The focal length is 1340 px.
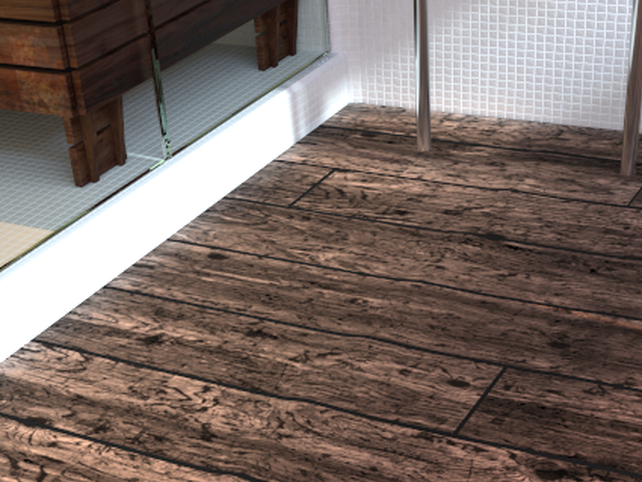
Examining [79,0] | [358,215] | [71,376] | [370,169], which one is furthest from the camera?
[370,169]

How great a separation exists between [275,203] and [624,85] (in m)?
0.78

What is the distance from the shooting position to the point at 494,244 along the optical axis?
8.02 feet

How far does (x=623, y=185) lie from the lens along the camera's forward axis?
2646mm

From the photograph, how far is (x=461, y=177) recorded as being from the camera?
2.73 meters

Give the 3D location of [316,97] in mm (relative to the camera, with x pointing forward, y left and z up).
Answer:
(3006, 12, 315)

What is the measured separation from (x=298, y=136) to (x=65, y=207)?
2.61 ft

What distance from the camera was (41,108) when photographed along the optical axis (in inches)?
85.9

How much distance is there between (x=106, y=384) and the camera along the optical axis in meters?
2.07

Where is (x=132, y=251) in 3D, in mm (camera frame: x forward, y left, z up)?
(2443, 346, -19)

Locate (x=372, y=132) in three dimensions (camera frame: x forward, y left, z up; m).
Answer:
(2.99, -0.11, 0.24)

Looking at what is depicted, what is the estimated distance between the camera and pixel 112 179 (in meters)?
2.40

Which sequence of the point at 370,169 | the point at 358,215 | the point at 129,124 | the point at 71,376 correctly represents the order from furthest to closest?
the point at 370,169 > the point at 358,215 > the point at 129,124 > the point at 71,376

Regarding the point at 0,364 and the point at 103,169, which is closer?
the point at 0,364

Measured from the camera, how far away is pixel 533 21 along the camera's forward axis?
9.45 ft

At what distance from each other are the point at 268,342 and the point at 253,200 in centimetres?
58

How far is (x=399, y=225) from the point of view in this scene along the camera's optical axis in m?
2.54

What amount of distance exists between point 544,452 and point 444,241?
688 millimetres

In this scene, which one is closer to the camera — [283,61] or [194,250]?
[194,250]

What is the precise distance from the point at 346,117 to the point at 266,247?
682 mm

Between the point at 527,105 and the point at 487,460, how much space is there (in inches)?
51.1

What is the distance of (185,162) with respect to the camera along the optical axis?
257 cm

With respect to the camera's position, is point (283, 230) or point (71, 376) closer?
point (71, 376)
